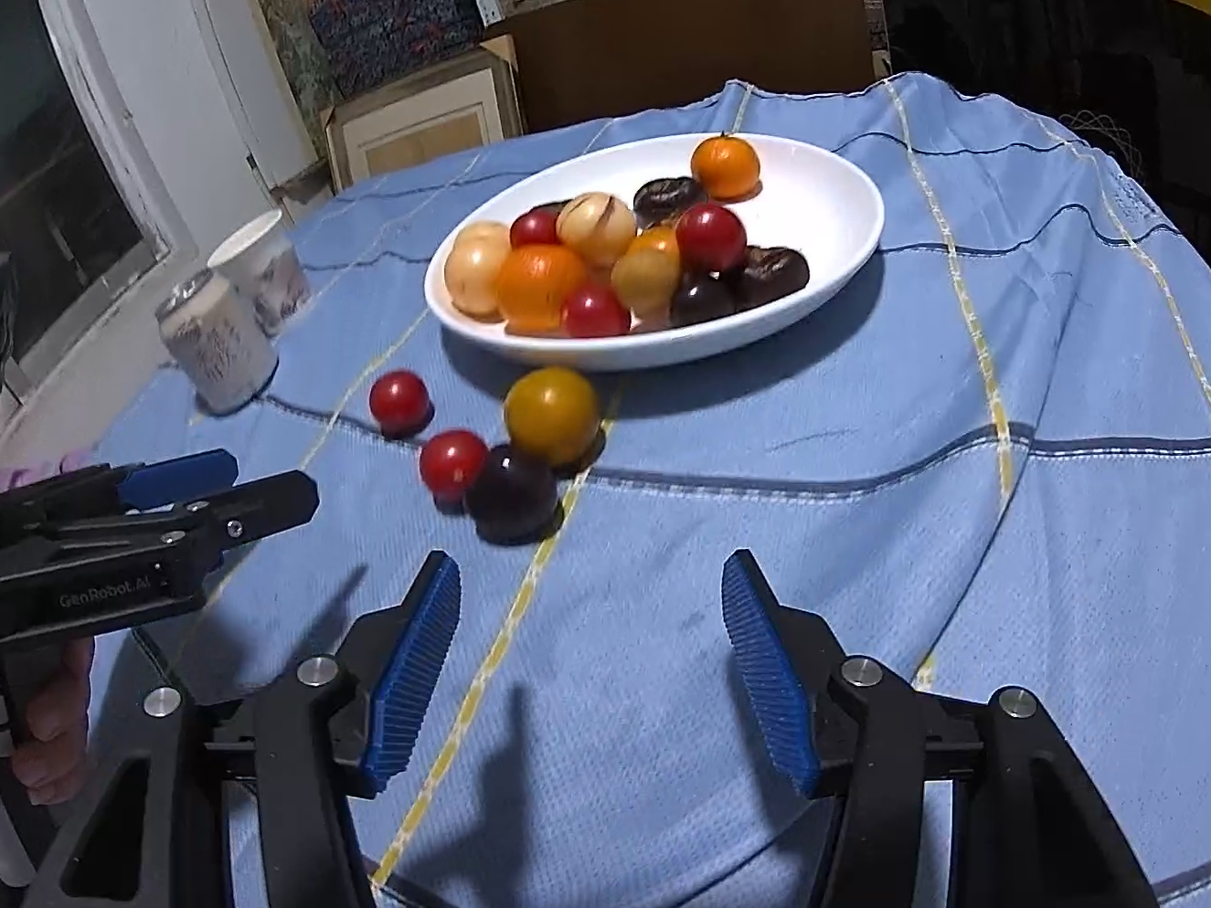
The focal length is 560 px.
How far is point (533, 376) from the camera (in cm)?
21.1
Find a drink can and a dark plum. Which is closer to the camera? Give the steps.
Drink can: pixel (220, 337), depth ≈ 30.8 cm
Dark plum: pixel (513, 490), depth ≈ 18.7 cm
Depths: 18.7 < 30.8
Answer: dark plum
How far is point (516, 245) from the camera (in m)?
0.282
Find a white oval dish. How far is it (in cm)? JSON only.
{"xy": [854, 199], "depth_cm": 26.8}
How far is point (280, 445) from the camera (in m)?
0.290
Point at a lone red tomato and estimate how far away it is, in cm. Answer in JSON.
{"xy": [398, 396], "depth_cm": 24.9}
